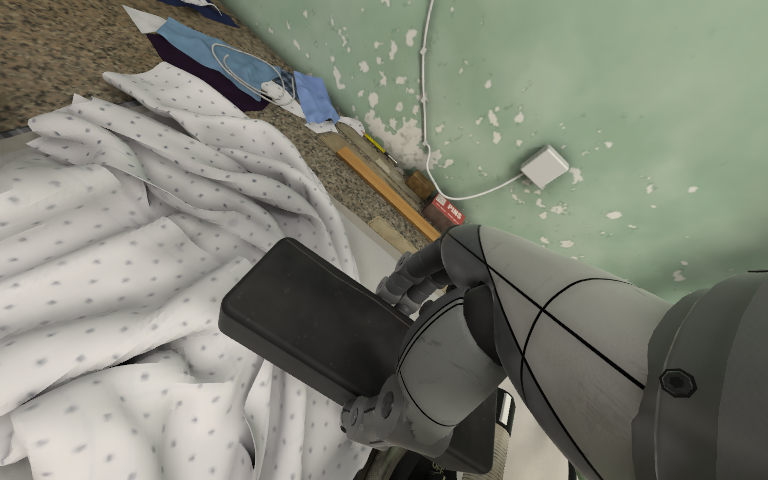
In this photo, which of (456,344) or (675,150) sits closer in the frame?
(456,344)

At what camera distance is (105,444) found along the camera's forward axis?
0.196 metres

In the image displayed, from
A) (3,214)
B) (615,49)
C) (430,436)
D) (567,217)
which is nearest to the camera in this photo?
(430,436)

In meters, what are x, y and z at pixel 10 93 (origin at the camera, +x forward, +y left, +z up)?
(0.323, 0.446, 0.175)

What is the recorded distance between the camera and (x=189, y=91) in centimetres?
41.8

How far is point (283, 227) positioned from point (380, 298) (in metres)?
0.261

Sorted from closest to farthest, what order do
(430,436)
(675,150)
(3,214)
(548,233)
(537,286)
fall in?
1. (537,286)
2. (430,436)
3. (3,214)
4. (675,150)
5. (548,233)

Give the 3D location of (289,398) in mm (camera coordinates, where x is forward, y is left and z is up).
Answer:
(280, 98, -164)

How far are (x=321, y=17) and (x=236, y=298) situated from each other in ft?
1.975

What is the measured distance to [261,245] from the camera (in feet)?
1.146

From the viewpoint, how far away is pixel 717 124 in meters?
0.379

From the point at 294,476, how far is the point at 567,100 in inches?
24.25

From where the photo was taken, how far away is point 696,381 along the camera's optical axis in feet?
0.122

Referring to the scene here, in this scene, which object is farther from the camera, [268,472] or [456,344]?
[268,472]

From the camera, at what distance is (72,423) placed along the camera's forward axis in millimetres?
185

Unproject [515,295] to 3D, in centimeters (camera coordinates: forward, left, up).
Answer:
(7.1, -3.4, -1.4)

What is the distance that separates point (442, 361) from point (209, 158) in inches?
16.42

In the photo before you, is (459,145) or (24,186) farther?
(459,145)

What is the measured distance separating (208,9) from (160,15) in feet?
0.325

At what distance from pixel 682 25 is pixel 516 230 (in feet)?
1.240

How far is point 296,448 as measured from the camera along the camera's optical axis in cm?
26.5

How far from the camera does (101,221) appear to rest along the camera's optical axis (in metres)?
0.287

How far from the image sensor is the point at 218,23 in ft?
1.840
